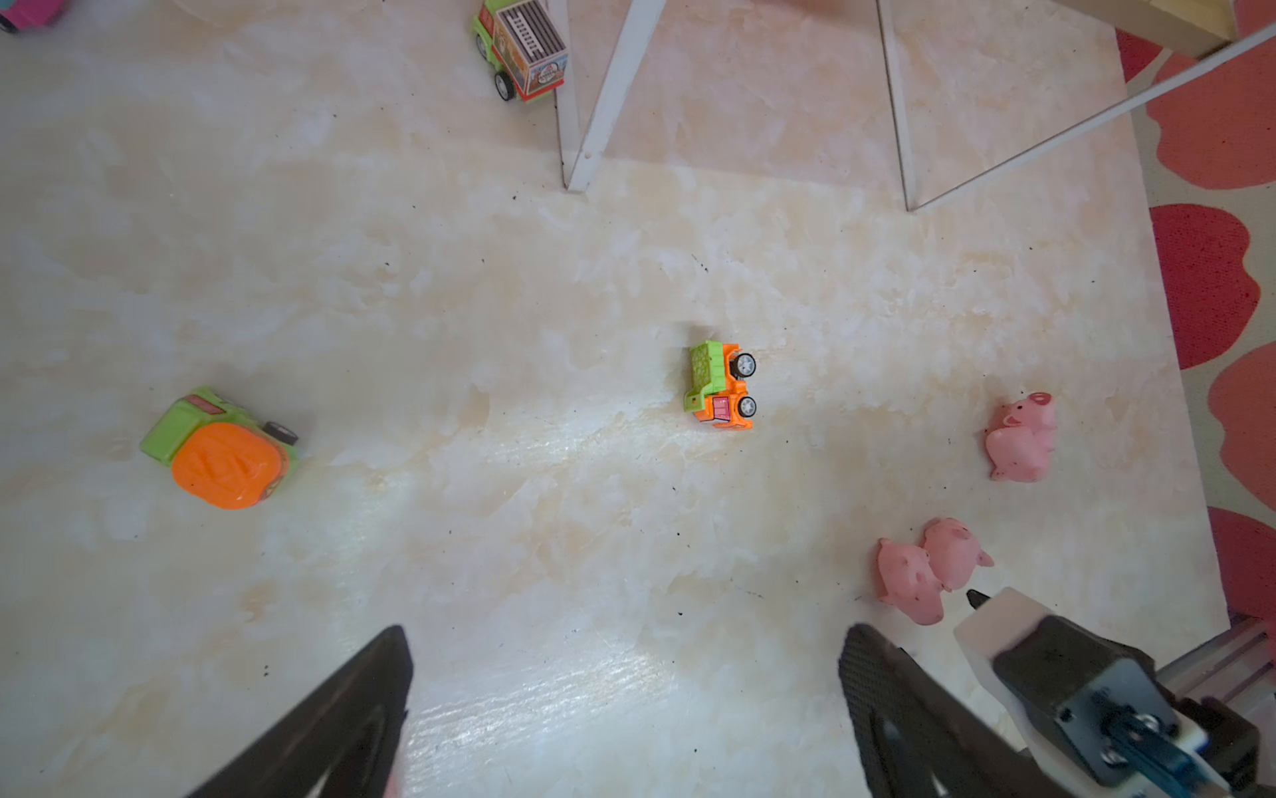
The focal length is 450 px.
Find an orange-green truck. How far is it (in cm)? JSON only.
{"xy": [722, 387], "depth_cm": 24.9}
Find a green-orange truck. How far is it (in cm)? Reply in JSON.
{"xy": [220, 450], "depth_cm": 16.0}
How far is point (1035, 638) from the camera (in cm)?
16.1
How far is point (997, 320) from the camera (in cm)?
38.3
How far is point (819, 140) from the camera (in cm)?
33.2
